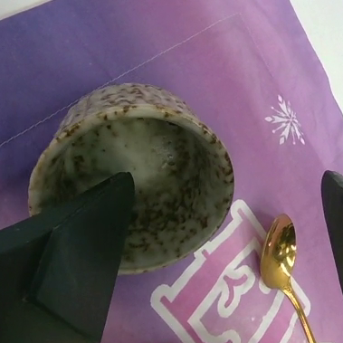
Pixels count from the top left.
How far would my fingertips travel in a straight line to get to the placemat at (202, 37)? Reply in plain English.
Answer:
Measured at the fingertips, my distance to the placemat at (202, 37) is 0.092 m.
please estimate depth for the speckled cup at (133, 168)
Reply in plain English.
Answer:
Looking through the camera, the speckled cup at (133, 168) is about 0.153 m away.
Tell me if the speckled cup at (133, 168) is further right than the fingers. Write 1 for yes and 0 for no.
Answer:
0
